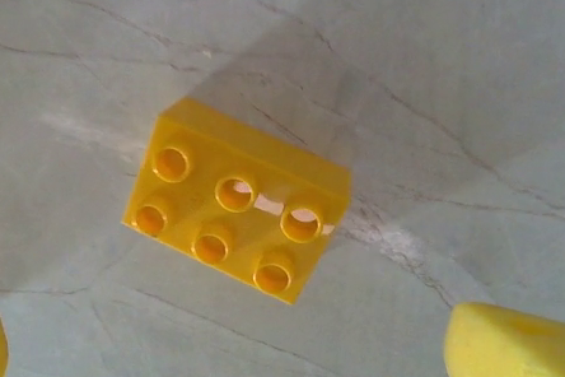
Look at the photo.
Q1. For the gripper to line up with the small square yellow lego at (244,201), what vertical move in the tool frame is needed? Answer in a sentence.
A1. For the arm to point straight at the small square yellow lego at (244,201), its up/down shift in the gripper's own frame is 1.0 centimetres up.

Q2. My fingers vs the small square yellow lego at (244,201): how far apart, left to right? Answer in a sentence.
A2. The left/right gap between the gripper fingers and the small square yellow lego at (244,201) measures 0.5 centimetres right.

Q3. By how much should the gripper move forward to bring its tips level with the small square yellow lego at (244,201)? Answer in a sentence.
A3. In the pointing direction, the distance still to close between the jaws and the small square yellow lego at (244,201) is 2.8 centimetres.

